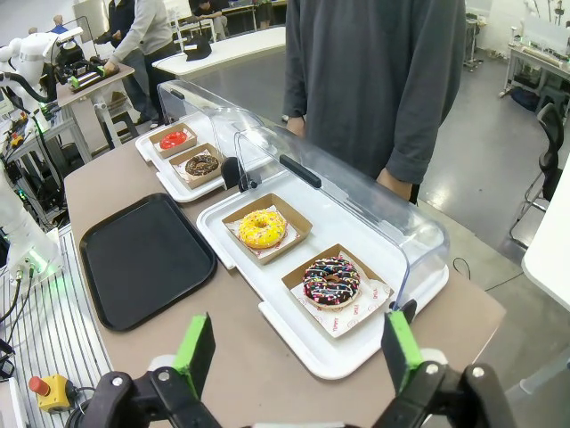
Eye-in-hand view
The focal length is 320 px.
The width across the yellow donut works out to 92 mm.
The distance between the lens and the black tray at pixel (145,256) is 643 mm.
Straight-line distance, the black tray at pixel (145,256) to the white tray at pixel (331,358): 438 mm.
